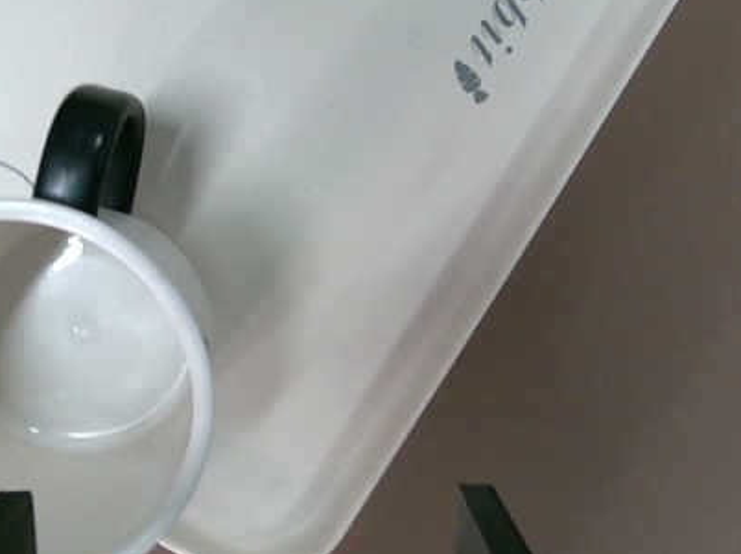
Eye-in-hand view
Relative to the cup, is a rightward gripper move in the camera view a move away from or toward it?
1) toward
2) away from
2
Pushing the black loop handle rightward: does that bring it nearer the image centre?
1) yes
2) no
1
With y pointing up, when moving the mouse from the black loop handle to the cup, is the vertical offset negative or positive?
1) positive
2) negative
2
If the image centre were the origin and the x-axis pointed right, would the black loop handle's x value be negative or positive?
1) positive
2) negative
2
